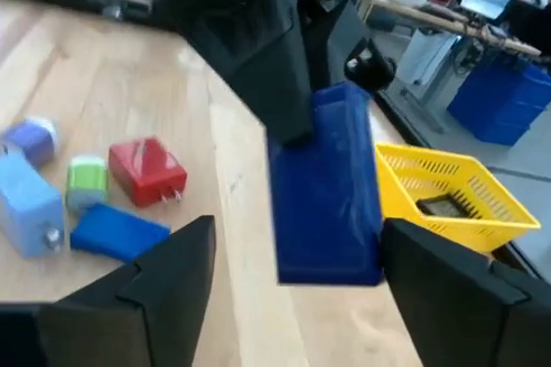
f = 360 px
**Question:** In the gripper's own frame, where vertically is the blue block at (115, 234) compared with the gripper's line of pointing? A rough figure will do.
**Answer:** down: 3 inches

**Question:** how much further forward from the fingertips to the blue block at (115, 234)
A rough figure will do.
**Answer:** 5 inches

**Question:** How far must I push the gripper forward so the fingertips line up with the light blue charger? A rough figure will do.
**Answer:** 4 inches

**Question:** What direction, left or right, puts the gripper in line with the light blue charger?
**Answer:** left

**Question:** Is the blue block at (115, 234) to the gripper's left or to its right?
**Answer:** left

